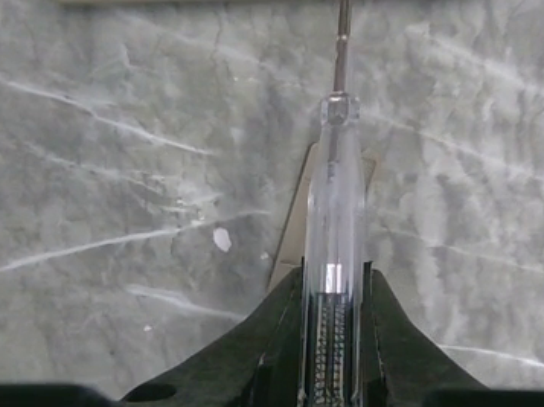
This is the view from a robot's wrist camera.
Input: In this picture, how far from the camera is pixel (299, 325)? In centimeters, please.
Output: 11.0 centimetres.
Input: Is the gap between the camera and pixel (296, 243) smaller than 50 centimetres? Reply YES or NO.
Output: YES.
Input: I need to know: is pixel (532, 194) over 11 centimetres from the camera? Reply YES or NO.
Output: YES.
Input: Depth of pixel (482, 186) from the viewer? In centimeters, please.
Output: 20.8 centimetres.
